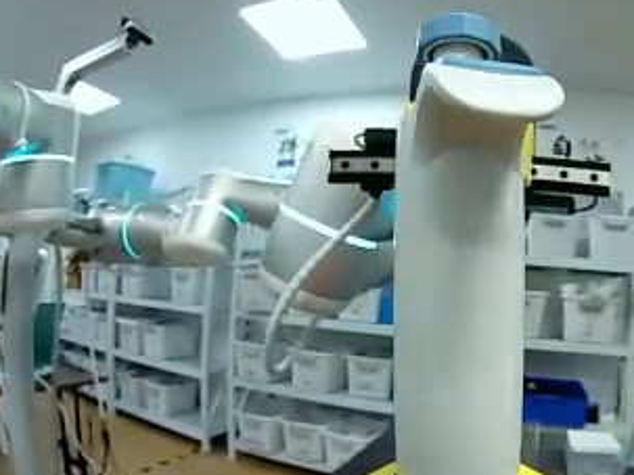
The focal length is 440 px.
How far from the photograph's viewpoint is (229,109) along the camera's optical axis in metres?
3.820

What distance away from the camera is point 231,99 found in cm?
366.7

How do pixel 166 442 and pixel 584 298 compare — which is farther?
pixel 166 442

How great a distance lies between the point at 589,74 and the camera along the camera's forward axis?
7.498 ft

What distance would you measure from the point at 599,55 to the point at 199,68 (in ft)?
8.944

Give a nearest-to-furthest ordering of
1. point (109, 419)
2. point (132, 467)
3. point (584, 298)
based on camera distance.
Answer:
1. point (584, 298)
2. point (132, 467)
3. point (109, 419)

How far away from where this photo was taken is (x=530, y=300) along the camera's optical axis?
193.1 centimetres

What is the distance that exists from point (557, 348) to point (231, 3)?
8.511ft

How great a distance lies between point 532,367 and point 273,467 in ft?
5.714

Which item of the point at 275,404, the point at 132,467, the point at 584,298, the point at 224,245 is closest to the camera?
the point at 224,245

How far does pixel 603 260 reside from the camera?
1.828 metres

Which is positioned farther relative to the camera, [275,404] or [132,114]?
[132,114]

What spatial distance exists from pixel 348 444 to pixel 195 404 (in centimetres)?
155.8

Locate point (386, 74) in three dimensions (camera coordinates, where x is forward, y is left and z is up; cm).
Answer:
(296.0, -41.8, 115.6)

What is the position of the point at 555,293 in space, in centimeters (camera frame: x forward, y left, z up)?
(219.8, -132.4, -29.8)

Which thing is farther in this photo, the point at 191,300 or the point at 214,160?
the point at 214,160

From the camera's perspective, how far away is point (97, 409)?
3.346 metres

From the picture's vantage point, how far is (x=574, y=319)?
181.9 cm

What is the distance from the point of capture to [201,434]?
2740mm

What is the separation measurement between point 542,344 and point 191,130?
11.413 feet

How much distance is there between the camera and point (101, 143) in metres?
4.774

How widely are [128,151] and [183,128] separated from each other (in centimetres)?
84.9

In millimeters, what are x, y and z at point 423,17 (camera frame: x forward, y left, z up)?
(2238, -501, 1255)
